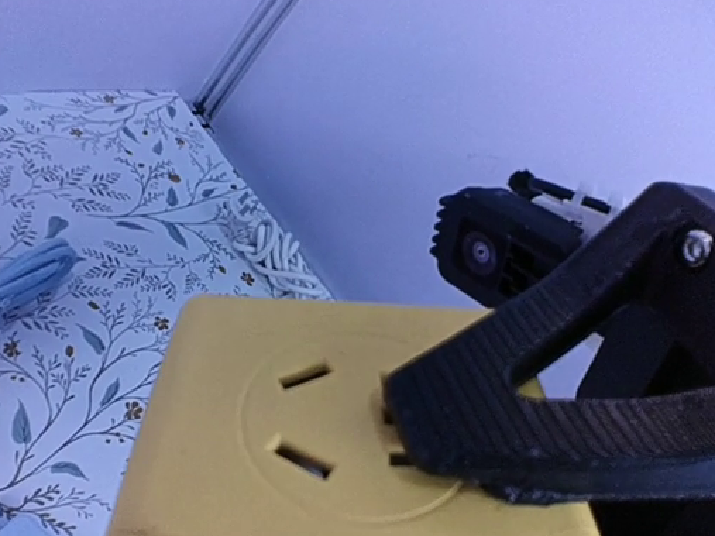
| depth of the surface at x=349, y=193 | 62.1 centimetres |
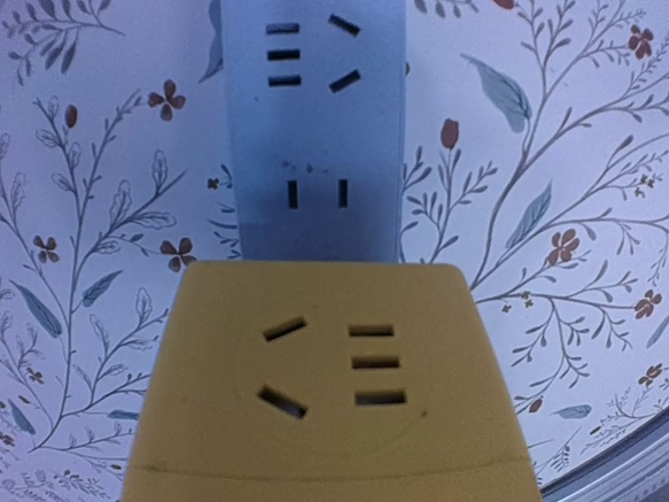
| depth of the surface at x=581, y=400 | 17.7 centimetres |
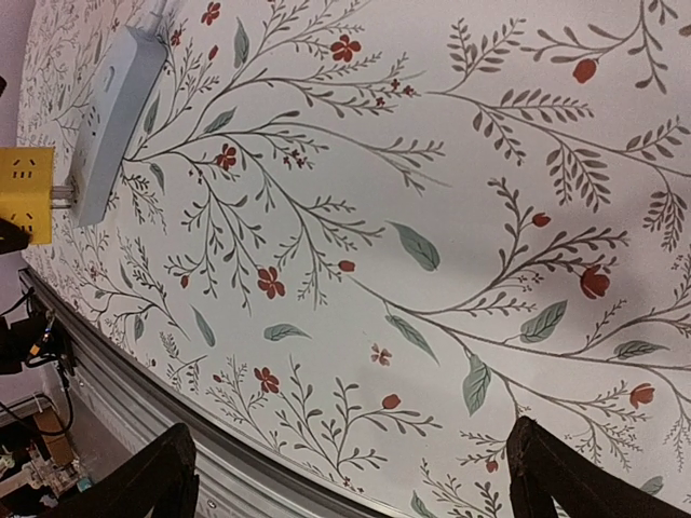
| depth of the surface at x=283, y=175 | 17.6 centimetres |
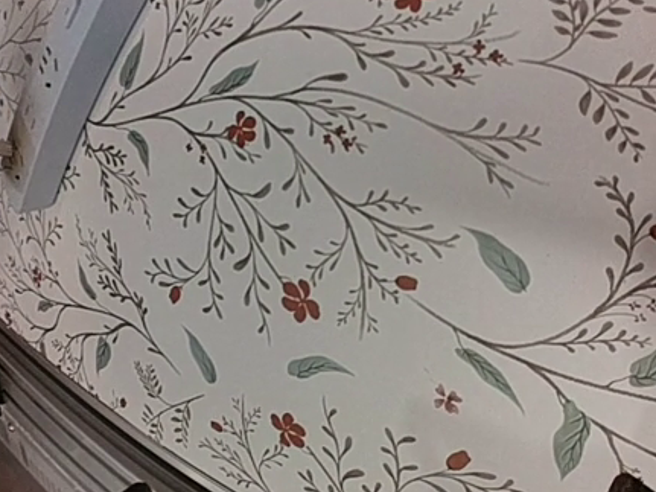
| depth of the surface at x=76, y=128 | 27.6 centimetres |
